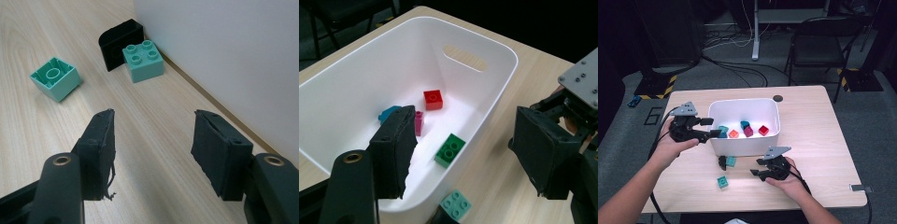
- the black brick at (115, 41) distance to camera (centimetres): 18.8
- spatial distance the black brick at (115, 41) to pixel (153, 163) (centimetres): 11.6
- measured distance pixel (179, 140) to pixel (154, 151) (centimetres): 2.2
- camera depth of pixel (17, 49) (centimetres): 24.0
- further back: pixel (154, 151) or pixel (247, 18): pixel (154, 151)
